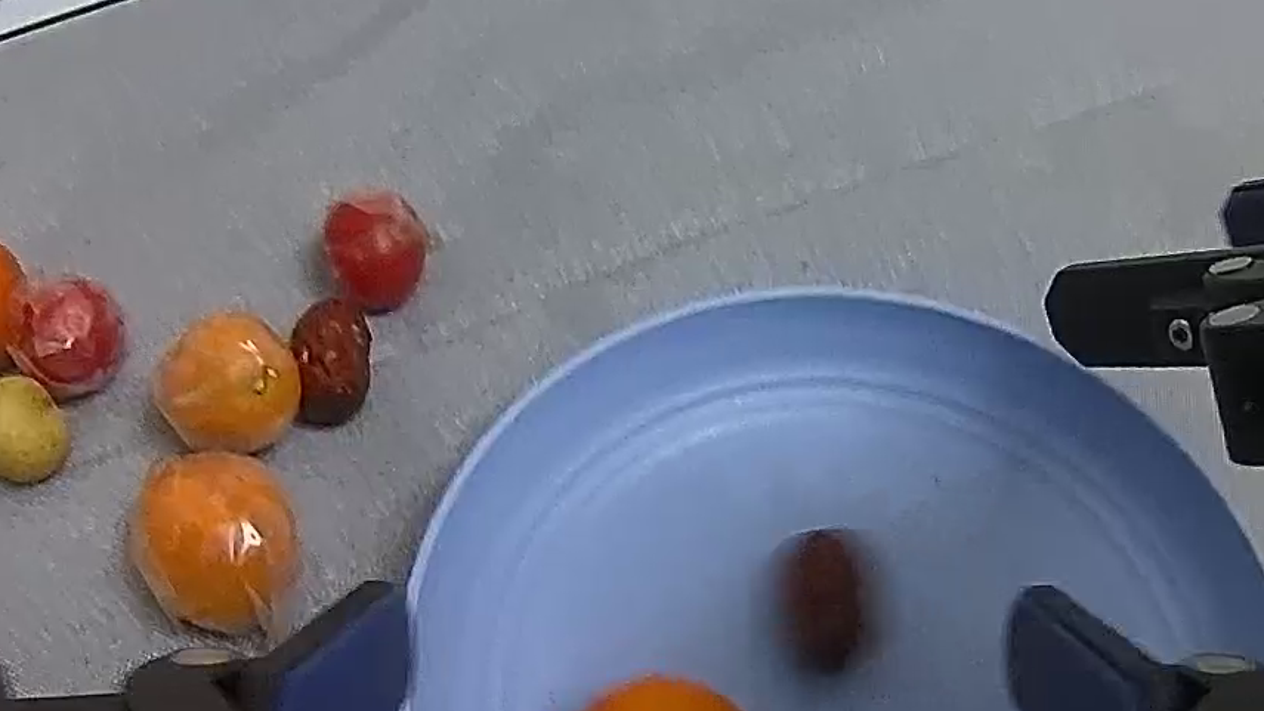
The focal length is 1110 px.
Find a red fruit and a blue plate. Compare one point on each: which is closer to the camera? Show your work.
Red fruit: pixel (374, 244), depth ≈ 29.1 cm
Blue plate: pixel (603, 544), depth ≈ 25.5 cm
Compare the depths: 25.5 < 29.1
Closer: blue plate
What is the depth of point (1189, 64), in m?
0.431
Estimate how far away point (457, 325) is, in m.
0.299
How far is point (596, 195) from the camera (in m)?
0.335
